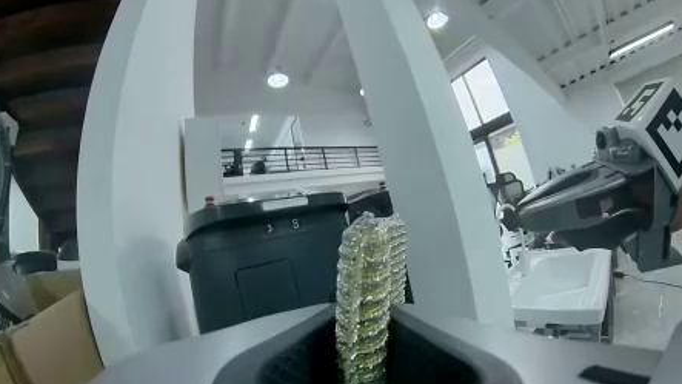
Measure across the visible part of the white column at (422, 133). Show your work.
True size ≈ 30.3 cm
Edge pixels: (377, 146), (463, 123)
Size in pixels = √((463 - 377)² + (146 - 123)²) = 89 px
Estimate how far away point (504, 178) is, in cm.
298.2
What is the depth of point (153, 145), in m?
0.75
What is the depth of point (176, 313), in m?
0.71
